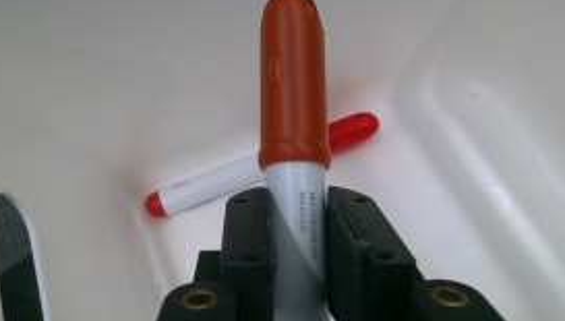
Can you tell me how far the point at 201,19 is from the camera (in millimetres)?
179

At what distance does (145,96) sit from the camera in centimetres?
19.7

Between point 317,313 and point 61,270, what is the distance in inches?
4.66

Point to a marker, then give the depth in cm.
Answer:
[296, 100], 9.8 cm

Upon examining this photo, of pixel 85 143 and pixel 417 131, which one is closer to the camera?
pixel 85 143

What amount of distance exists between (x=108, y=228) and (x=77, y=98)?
68 mm

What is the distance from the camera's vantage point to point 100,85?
0.182m

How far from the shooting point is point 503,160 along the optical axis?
0.248m

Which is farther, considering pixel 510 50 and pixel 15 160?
pixel 510 50

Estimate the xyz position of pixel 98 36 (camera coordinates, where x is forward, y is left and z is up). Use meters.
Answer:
(0.164, 0.068, 0.045)

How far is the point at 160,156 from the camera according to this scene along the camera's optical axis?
0.771 feet

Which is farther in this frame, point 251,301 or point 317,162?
point 317,162

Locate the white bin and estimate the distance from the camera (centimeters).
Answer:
[545,152], 24.0 centimeters

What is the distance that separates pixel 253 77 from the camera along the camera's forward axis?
0.217 metres

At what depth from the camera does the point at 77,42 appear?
0.532ft

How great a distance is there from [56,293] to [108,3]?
0.104 m

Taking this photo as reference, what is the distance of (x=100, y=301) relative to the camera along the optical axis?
0.182 m

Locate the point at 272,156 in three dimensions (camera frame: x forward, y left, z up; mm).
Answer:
(99, 2, 1)

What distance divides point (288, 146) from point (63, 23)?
0.105 metres
